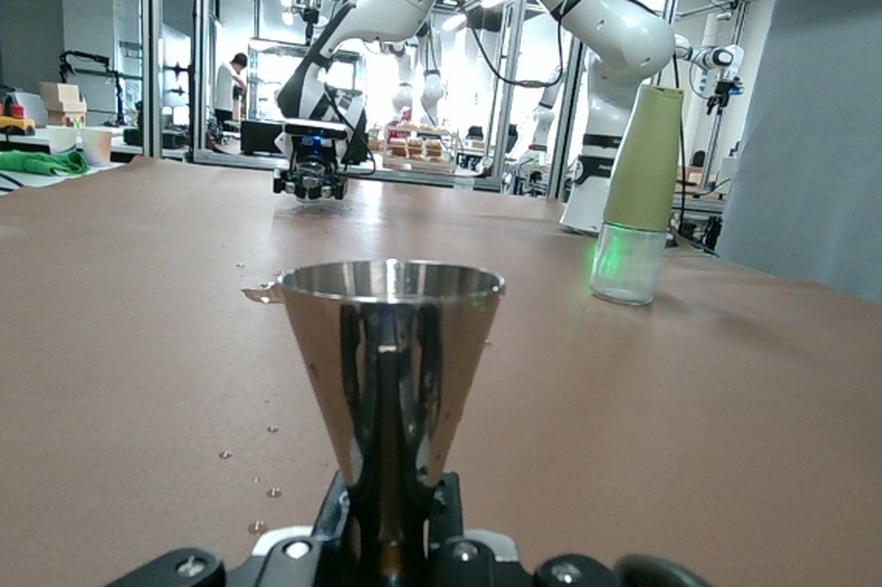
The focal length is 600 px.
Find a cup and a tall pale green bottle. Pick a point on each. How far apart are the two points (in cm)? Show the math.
Cup: pixel (95, 137), depth ≈ 146.0 cm
Tall pale green bottle: pixel (642, 183), depth ≈ 63.4 cm
Gap in the image plane ≈ 108.3 cm
Depth gap = 146.0 - 63.4 = 82.6 cm
Distance = sqrt(gap in the image plane^2 + depth gap^2) = sqrt(108.3^2 + 82.6^2) = 136.2 cm
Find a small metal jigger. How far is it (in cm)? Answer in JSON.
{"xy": [391, 330], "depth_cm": 10.0}
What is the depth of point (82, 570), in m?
0.21
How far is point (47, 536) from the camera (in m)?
0.22
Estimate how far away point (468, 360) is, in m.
0.11
